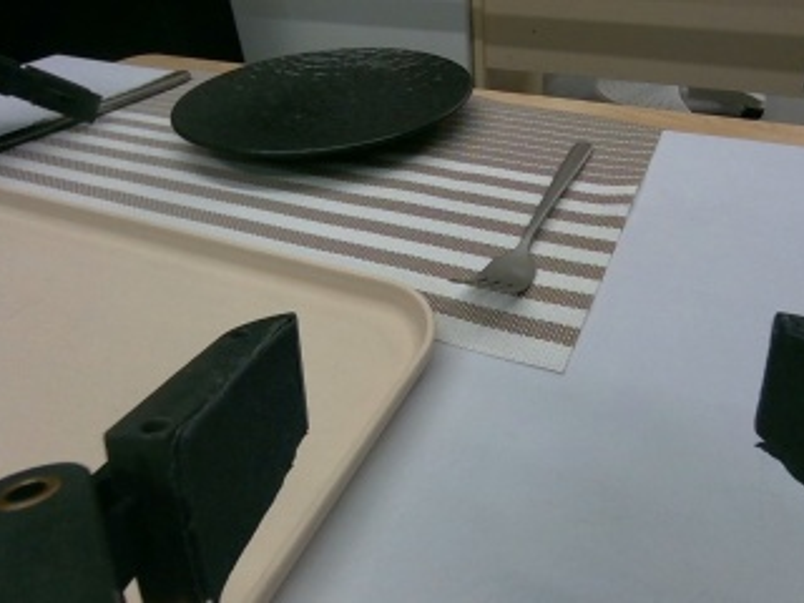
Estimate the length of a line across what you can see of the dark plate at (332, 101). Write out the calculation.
Actual size ≈ 19.9 cm
Opposite edges: (171, 122), (470, 84)
Apparent size = √((470 - 171)² + (122 - 84)²) = 301 px
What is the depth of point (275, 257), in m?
0.249
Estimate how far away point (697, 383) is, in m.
0.199
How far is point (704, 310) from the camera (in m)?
0.230
